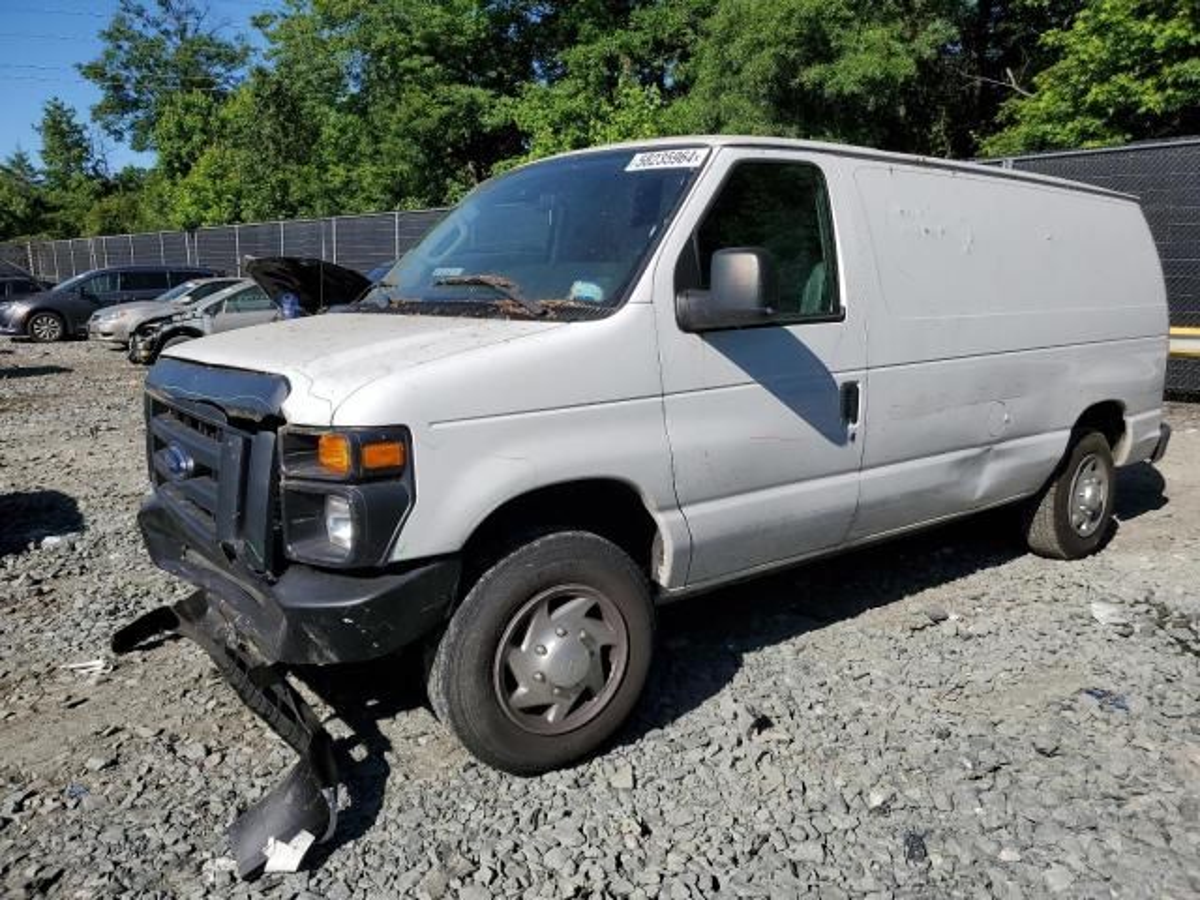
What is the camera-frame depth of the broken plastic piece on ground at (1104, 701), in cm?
399.2
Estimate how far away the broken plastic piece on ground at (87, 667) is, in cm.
428.9
